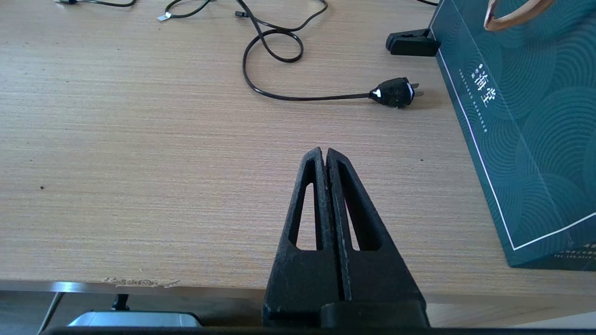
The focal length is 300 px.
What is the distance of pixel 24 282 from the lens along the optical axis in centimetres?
24.5

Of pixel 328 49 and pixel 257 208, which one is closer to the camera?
pixel 257 208

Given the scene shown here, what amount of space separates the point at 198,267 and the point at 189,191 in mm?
73

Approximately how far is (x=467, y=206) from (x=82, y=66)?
464mm

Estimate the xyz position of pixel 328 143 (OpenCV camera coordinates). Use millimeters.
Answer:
(31, -27, 320)

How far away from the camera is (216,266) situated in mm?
250

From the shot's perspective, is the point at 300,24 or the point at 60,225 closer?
the point at 60,225

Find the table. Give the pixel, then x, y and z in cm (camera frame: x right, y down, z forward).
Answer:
(140, 140), at (-16.7, -3.0, 31.2)

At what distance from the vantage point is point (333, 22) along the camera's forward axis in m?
0.421

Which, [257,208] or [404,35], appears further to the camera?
[404,35]

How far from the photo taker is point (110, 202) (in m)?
0.276

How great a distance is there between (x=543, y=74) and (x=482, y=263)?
0.539ft

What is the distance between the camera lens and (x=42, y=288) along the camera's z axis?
248 millimetres

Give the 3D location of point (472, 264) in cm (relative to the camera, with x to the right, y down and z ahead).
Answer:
(15.2, 8.4, 26.2)

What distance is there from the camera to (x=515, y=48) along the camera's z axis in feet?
0.867

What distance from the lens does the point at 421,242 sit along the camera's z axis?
0.271 m

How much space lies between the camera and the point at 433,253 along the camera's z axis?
0.873ft

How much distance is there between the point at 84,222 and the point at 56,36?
281 mm
